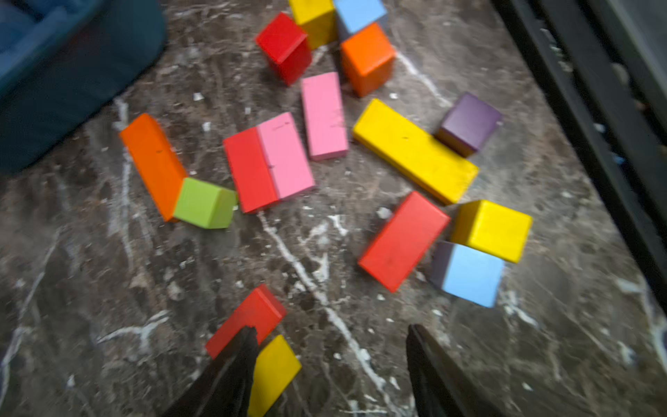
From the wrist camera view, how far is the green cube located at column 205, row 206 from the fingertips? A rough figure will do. Around 13 cm, I'd say.
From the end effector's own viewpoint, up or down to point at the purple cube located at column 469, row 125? Camera frame says up.
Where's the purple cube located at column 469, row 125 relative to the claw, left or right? Going by the photo, right.
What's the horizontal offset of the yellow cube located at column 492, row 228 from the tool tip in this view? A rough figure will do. Close to 10 cm to the right.
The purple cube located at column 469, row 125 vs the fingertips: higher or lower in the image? The purple cube located at column 469, row 125 is higher in the image.
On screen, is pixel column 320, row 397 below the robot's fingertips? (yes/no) Yes.
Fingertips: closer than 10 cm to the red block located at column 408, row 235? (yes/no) Yes
